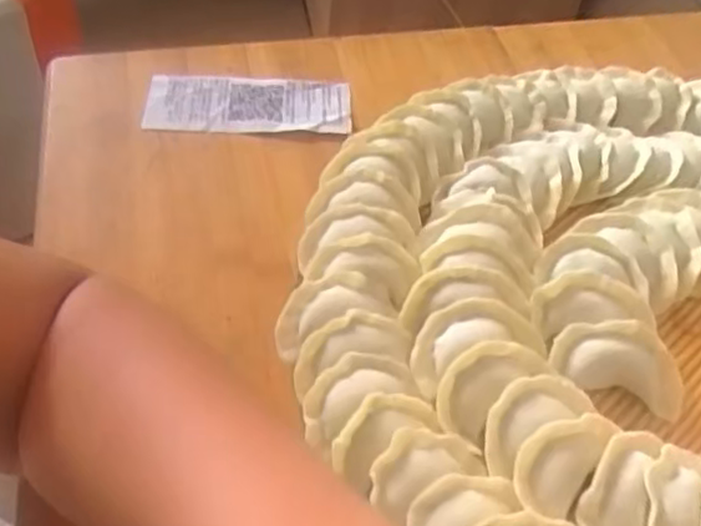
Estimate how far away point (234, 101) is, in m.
0.525
